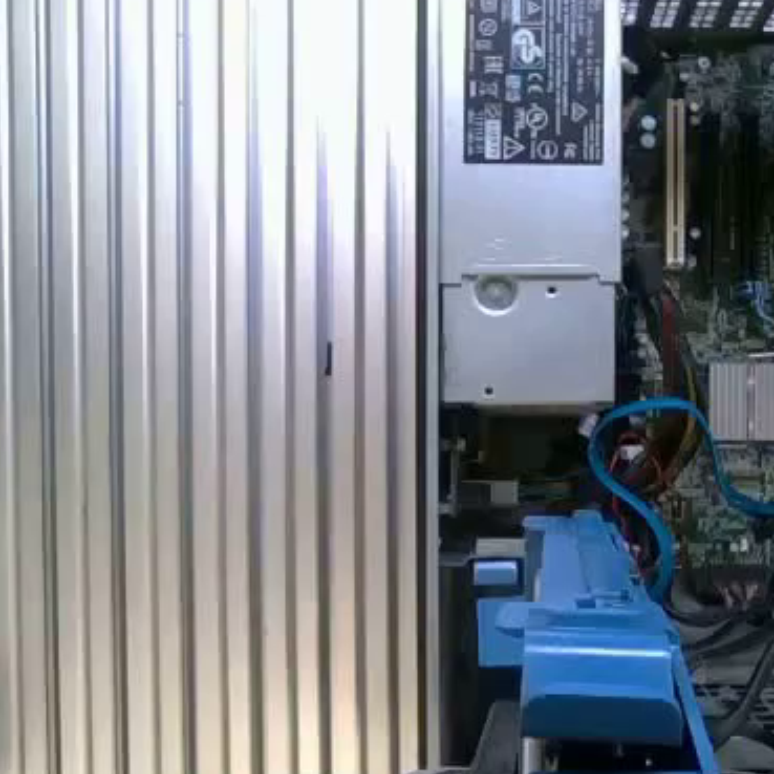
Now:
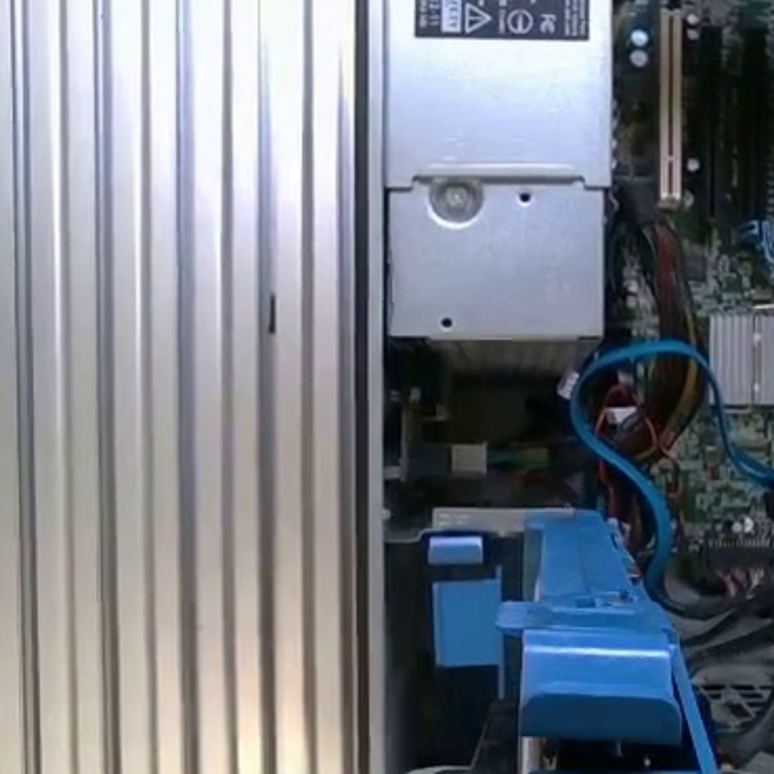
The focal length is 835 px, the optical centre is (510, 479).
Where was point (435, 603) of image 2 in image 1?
[478, 616]
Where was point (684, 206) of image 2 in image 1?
[688, 267]
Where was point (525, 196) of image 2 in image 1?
[552, 289]
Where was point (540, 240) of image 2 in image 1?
[563, 324]
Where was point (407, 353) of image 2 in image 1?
[455, 411]
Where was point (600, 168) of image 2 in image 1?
[613, 265]
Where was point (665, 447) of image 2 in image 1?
[669, 481]
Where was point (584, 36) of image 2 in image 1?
[599, 161]
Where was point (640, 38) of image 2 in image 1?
[649, 123]
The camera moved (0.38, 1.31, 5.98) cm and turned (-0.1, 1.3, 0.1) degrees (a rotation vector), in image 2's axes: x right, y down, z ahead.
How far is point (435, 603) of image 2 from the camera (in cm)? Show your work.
In image 1: (478, 616)
Lens distortion: small
Corrected for the turn = (478, 616) rotated by (0.1, -1.3, -0.1) degrees = (459, 615)
Parallax in x = 459 − 435 = 24 px
Pixels from centre = 459 − 510 = -51 px
Depth = (focal length × move right − pixels from centre × move ahead) / parallax = (835 × 0.38 − (-51) × 5.98) / 24 = (317.3 − (-304.98)) / 24 = 622.28 / 24 = 25.9 cm
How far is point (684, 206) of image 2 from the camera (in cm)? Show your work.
In image 1: (688, 267)
Lens distortion: small
Corrected for the turn = (688, 267) rotated by (0.1, -1.3, -0.1) degrees = (668, 266)
Parallax in y = 266 − 206 = 60 px
Pixels from centre = 266 − 479 = -213 px
Depth = (focal length × move down − pixels from centre × move ahead) / parallax = (835 × 1.31 − (-213) × 5.98) / 60 = (1093.85 − (-1273.74)) / 60 = 2367.59 / 60 = 39.5 cm
